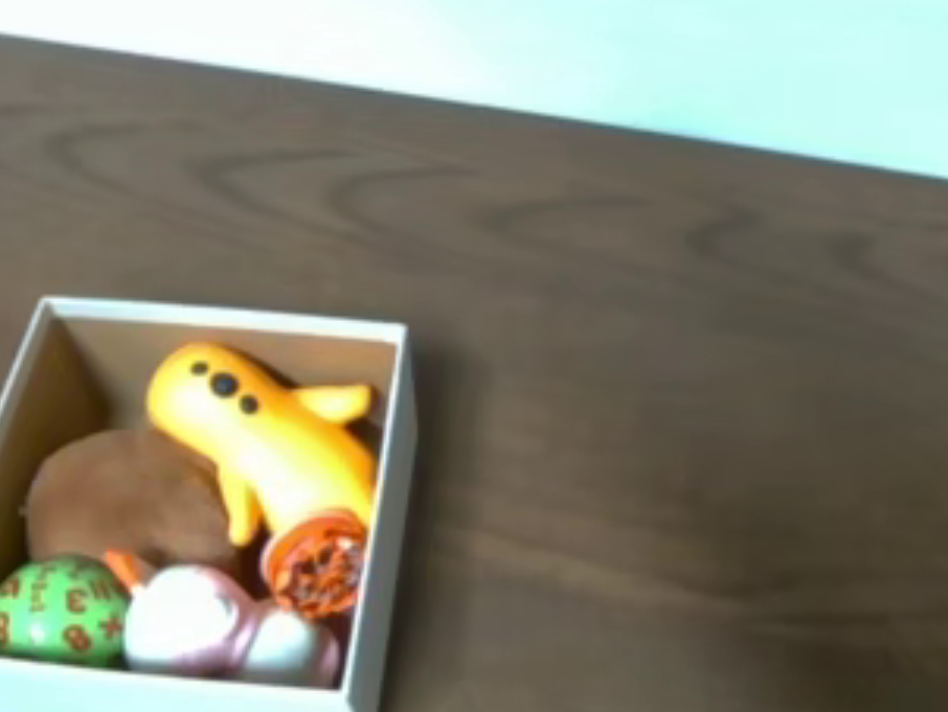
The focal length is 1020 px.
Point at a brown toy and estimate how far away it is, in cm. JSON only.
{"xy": [123, 490], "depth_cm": 47.2}
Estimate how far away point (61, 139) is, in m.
0.705
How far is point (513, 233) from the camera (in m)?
0.659
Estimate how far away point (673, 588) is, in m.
0.534
